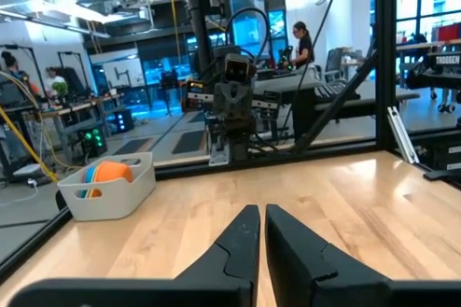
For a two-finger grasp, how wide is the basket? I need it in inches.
7.5 inches
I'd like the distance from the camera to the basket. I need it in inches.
22.6 inches
